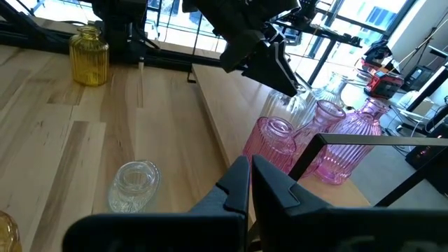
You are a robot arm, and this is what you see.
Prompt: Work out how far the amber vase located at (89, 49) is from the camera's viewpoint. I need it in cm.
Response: 38.4 cm.

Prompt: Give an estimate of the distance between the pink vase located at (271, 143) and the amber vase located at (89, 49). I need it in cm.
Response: 34.7 cm.

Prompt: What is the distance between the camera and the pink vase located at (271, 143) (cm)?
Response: 25.7 cm.

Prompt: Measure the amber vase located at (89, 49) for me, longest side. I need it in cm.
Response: 10.3 cm.

